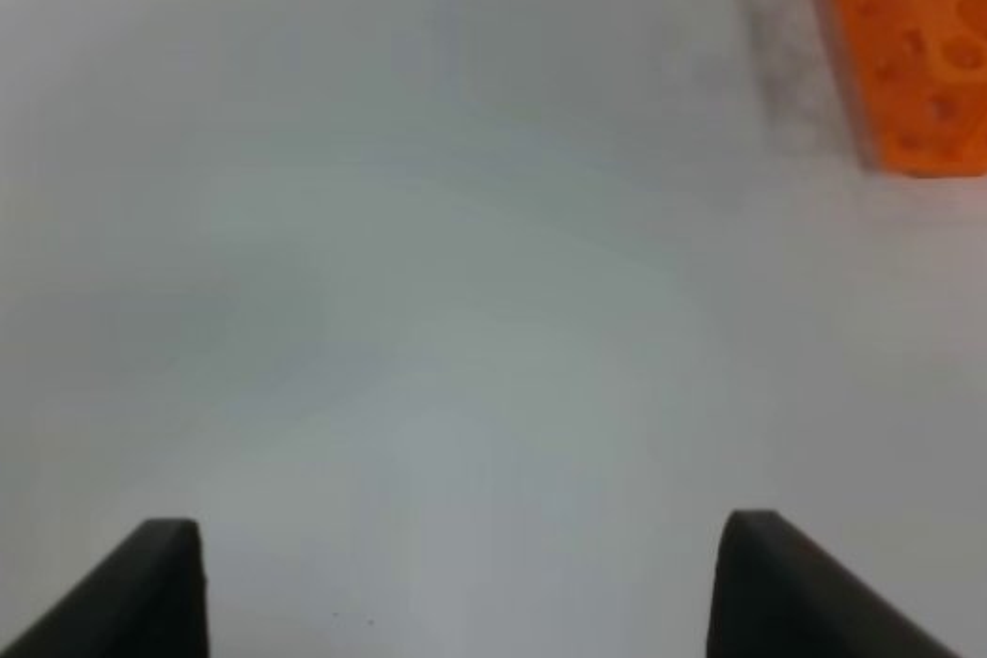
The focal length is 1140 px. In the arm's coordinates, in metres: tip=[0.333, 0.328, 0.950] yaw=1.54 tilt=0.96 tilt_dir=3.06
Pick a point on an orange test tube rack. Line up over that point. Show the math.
Orange test tube rack: at (931, 32)
Where the gripper would land: below the picture
Error right in the picture ~ 0.199 m
Error up in the picture ~ 0.277 m
Picture right, in the arm's axes = (cos(yaw), sin(yaw)) = (cos(1.54), sin(1.54)) = (0.031, 1.000)
Picture up, in the arm's axes = (-sin(yaw), cos(yaw)) = (-1.000, 0.031)
Move = error right * picture right + error up * picture up = 0.199 * (0.031, 1.000) + 0.277 * (-1.000, 0.031) = (-0.271, 0.208) m
New position = tip + move = (0.333, 0.328) + (-0.271, 0.208) = (0.062, 0.536) m
Distance to move = sqrt((-0.271)**2 + 0.208**2) = 0.342 m
Lined up before moving (within 0.02 m)? 0.342 >= 0.02, so no
